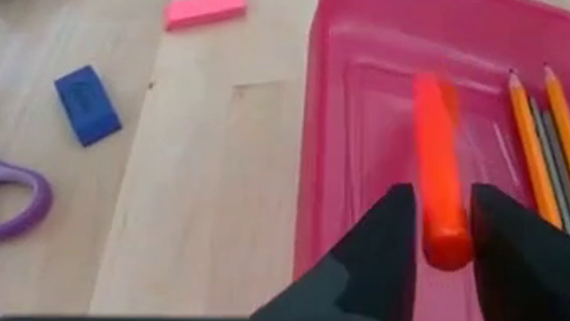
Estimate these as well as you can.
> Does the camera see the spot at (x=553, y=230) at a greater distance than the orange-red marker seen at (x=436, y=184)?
No.
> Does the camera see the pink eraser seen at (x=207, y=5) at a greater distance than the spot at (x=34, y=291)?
Yes.
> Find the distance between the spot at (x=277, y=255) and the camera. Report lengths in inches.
9.3in.
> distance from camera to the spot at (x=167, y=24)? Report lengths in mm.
333mm.
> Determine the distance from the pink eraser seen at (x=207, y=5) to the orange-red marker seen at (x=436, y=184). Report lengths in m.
0.255m.
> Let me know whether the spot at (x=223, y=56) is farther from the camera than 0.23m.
Yes.
